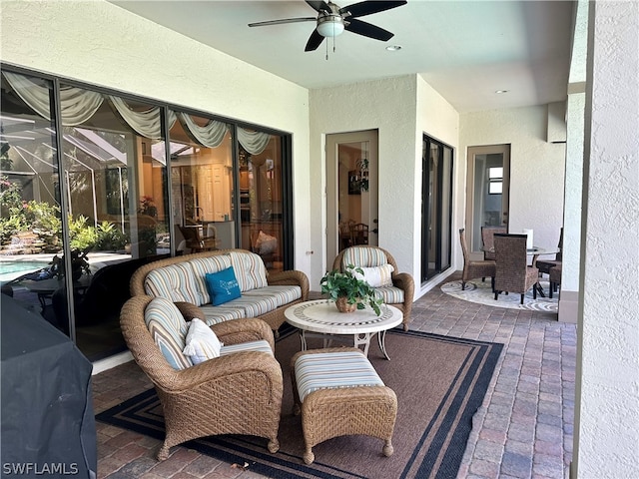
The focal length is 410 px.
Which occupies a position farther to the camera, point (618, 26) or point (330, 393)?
point (330, 393)

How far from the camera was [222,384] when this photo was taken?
2.23 meters

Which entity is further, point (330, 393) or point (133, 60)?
point (133, 60)

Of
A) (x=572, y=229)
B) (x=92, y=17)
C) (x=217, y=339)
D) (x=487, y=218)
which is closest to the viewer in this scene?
(x=217, y=339)

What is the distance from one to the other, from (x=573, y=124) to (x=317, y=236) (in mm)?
3669

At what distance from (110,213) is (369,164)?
3585 millimetres

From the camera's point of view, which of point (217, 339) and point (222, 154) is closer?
point (217, 339)

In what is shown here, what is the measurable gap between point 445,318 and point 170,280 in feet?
10.5

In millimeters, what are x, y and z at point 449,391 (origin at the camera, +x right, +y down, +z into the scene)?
(974, 1139, 3078)

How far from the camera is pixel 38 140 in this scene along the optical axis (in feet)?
10.2

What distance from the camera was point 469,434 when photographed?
8.26 ft

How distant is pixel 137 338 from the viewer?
2.13m

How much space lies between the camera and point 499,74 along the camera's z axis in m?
5.42

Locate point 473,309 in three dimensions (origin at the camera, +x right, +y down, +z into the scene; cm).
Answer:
(202, 92, 538)

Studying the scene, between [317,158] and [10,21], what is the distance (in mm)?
4095

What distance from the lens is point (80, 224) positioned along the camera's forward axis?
11.3ft

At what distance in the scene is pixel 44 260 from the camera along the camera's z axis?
318 centimetres

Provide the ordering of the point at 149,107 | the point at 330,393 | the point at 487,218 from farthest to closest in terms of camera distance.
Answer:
the point at 487,218 > the point at 149,107 > the point at 330,393

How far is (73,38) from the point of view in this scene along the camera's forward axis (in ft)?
10.4

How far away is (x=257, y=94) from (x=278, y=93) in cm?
47

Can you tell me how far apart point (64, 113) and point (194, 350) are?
2.29 metres

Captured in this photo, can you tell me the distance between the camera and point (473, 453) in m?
2.33

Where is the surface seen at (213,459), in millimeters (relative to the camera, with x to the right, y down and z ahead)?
(-597, 1237, 2312)
